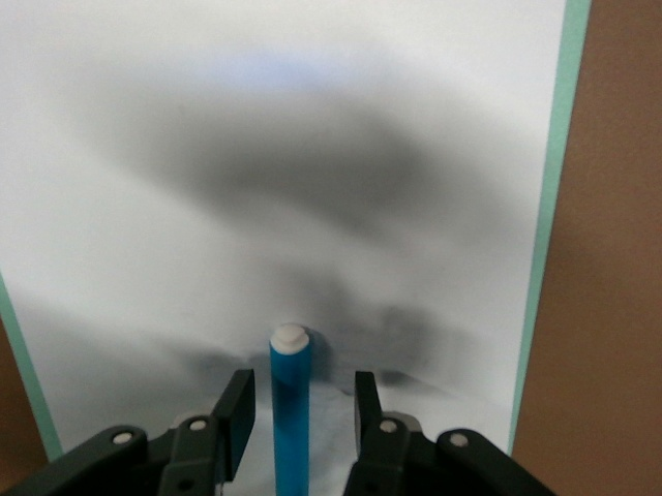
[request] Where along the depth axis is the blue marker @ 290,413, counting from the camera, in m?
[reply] 0.160m
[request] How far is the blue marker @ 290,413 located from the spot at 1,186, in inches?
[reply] 5.6in
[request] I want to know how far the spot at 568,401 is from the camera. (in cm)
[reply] 17.4cm
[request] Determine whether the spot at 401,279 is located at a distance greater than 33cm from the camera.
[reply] No
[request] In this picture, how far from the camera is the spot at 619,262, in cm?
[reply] 15.2cm
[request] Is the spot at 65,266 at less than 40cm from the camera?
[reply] Yes
